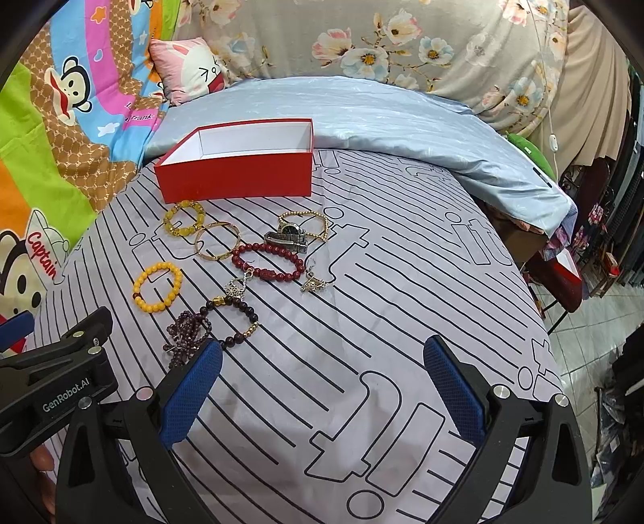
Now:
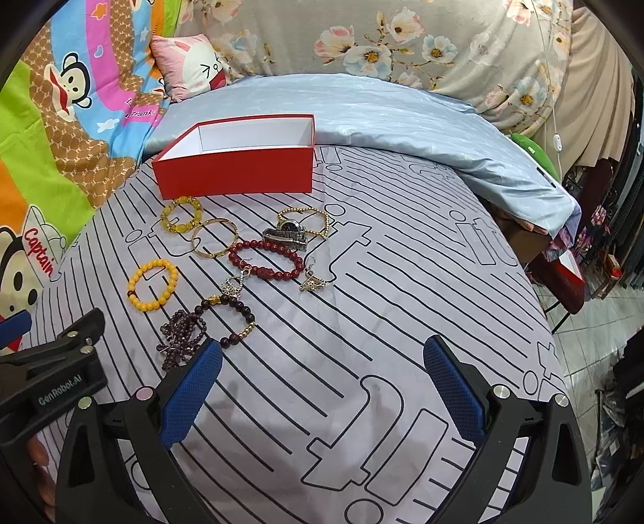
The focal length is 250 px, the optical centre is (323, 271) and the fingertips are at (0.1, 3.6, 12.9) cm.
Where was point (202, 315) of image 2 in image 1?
[207, 315]
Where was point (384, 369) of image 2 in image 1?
[383, 365]
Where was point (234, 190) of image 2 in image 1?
[235, 194]
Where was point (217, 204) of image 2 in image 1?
[219, 208]
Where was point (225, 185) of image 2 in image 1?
[226, 189]
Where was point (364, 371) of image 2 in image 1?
[364, 367]
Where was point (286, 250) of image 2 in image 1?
[287, 252]
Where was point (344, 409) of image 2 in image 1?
[345, 403]
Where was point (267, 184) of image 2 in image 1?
[268, 188]
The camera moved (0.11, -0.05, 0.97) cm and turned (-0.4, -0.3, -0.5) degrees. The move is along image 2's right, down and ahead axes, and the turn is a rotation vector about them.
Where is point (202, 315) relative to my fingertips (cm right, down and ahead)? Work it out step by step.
In image 1: (207, 315)
Lens distortion: small
Without the rotation = (207, 315) rotated by (0.4, 0.3, 0.5) degrees = (208, 312)
Disparity in x = 208 - 202 = 6 px, too small to triangulate
Depth by eye ≈ 19.9 cm
Right of the camera ≈ -10.7 cm
Down from the camera ≈ 3.9 cm
Offset = (right, down, depth) - fingertips = (-10.7, 3.9, 19.9) - (0.1, 3.6, 12.9) = (-10.8, 0.3, 7.0) cm
Between the fingers? no
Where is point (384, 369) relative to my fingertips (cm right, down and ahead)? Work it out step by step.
In image 1: (383, 365)
Lens distortion: small
Without the rotation = (383, 365) rotated by (0.4, 0.3, 0.5) degrees = (383, 364)
Disparity in y = 364 - 369 = -5 px, too small to triangulate
Depth by eye ≈ 17.7 cm
Right of the camera ≈ 4.7 cm
Down from the camera ≈ 7.5 cm
Offset = (right, down, depth) - fingertips = (4.7, 7.5, 17.7) - (0.1, 3.6, 12.9) = (4.6, 3.9, 4.8) cm
Between the fingers? no
